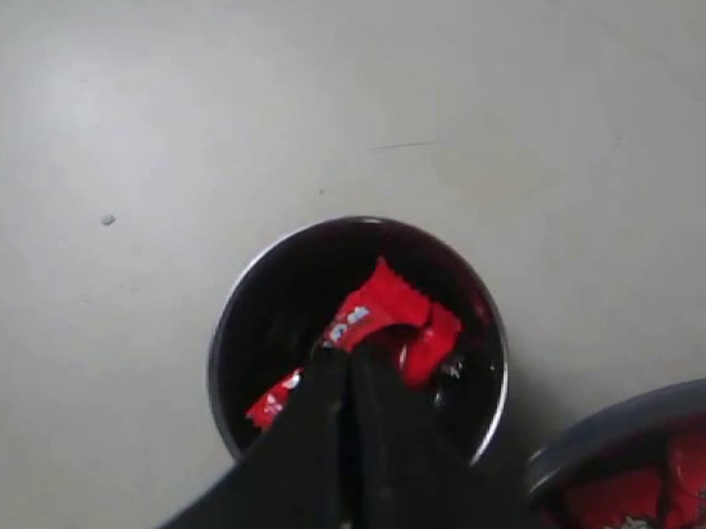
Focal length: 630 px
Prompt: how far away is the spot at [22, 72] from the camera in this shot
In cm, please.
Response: ~25.3 centimetres

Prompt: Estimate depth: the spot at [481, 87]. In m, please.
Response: ~0.236 metres

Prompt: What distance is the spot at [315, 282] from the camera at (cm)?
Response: ~17.0 centimetres

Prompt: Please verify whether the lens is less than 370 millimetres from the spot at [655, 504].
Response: Yes

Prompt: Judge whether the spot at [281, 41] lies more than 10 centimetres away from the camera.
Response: Yes

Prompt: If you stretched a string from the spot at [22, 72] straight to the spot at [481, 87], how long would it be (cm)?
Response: ~18.3 centimetres

